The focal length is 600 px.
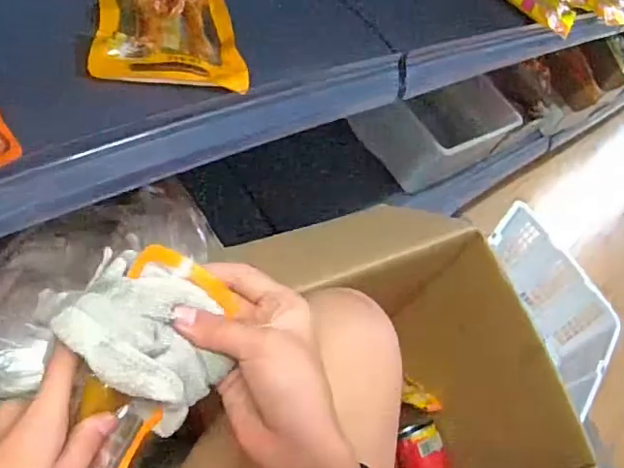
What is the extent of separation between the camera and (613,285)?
139.5cm

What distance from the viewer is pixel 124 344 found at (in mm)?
284

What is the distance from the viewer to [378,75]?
1.956 feet

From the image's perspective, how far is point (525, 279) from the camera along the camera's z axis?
1.254m

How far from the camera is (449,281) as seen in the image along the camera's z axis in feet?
2.413

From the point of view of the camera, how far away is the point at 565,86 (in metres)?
1.447

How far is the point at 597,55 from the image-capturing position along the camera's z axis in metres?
1.511

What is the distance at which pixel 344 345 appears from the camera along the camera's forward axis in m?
0.386

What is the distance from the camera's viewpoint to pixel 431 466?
811 millimetres
